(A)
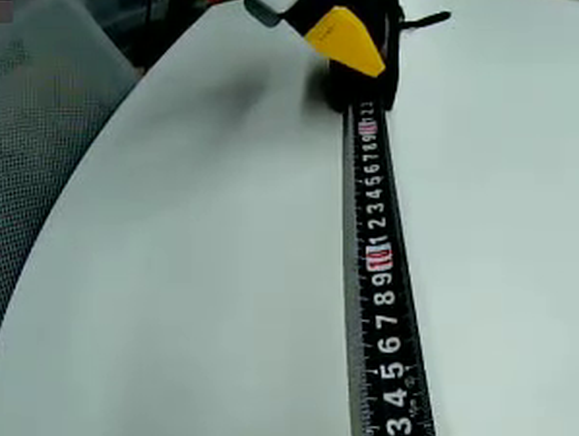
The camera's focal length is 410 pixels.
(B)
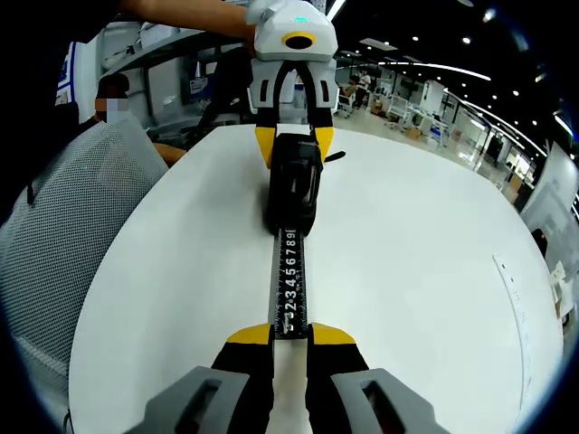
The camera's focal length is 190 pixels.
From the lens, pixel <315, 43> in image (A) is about 9 inches away.
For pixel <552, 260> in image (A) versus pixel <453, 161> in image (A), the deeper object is pixel <453, 161> in image (A).
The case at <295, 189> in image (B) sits 6 inches from the camera.
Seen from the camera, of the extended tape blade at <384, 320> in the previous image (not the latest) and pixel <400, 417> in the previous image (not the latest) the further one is the extended tape blade at <384, 320> in the previous image (not the latest).
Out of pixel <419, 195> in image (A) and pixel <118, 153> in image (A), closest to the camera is pixel <419, 195> in image (A).
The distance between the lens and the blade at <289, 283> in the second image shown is 6 inches.
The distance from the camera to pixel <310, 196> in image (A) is 9 inches.
